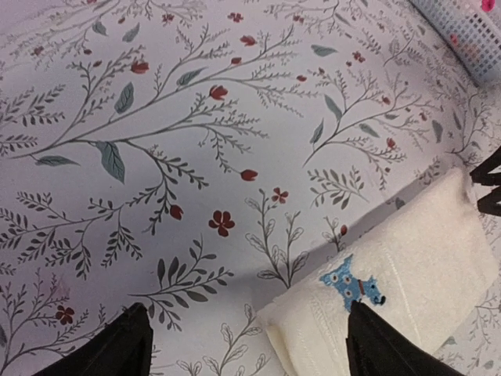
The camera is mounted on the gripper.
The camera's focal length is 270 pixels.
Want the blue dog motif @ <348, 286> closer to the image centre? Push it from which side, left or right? right
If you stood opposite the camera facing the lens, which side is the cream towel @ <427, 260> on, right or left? left
